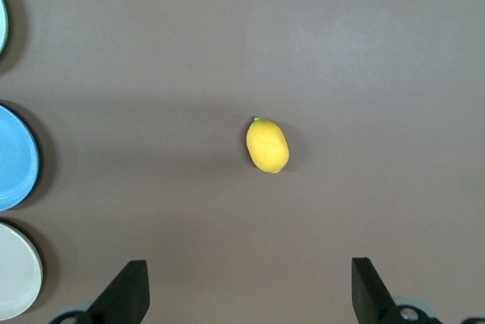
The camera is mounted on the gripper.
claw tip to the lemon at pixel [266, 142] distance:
35.9 centimetres
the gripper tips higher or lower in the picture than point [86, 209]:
lower
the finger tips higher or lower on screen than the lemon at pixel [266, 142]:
lower
